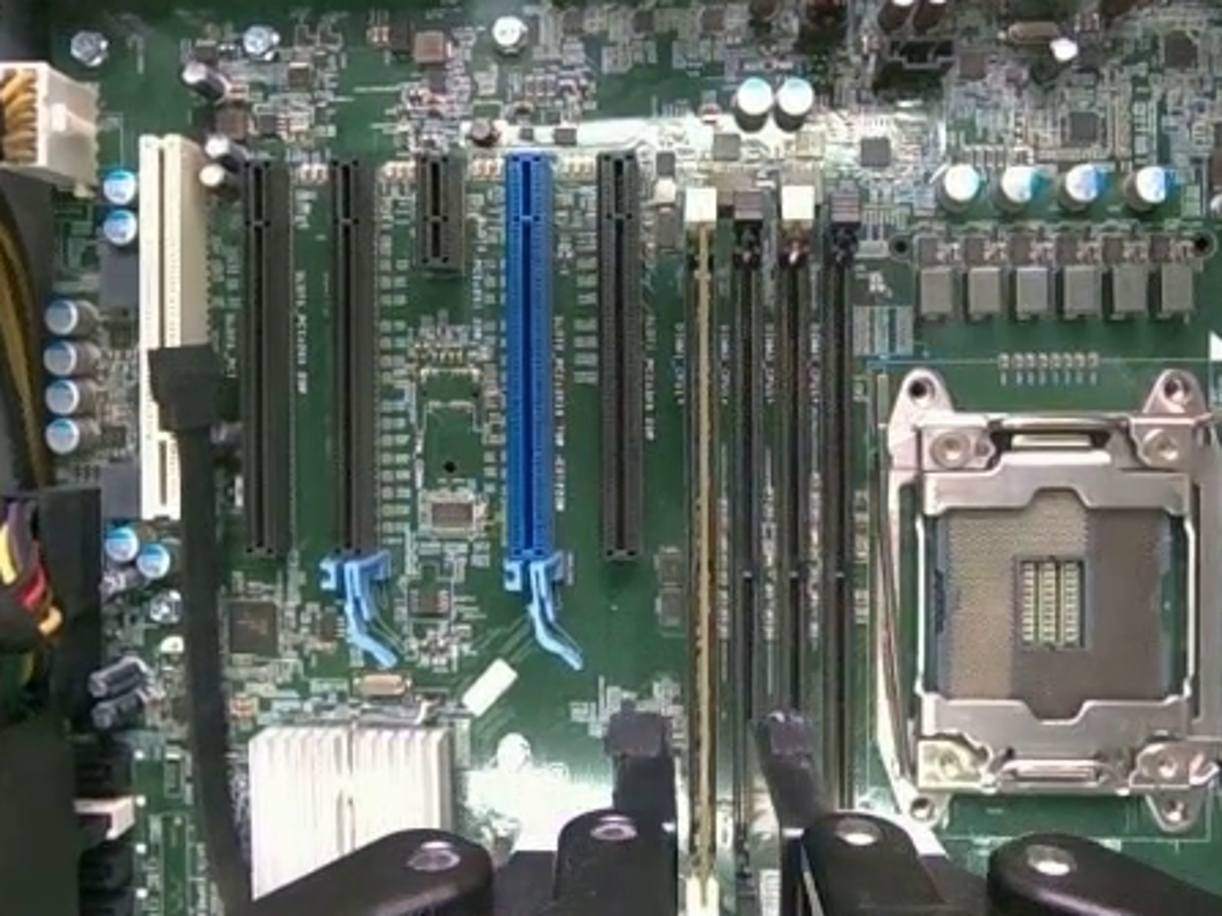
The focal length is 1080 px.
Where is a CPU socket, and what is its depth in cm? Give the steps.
Pixel: (1056, 635)
Opposite edges: (1053, 414), (1053, 791)
Size in the image = 791 - 414 = 377 px
True size ≈ 8.3 cm
Depth = focal length · true size / size in the image = 1080 · 8.3 / 377 = 23.8 cm
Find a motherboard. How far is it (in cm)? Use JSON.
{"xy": [723, 348], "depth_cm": 24.3}
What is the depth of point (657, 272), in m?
0.245
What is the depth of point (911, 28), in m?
0.241
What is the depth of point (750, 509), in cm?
24.2
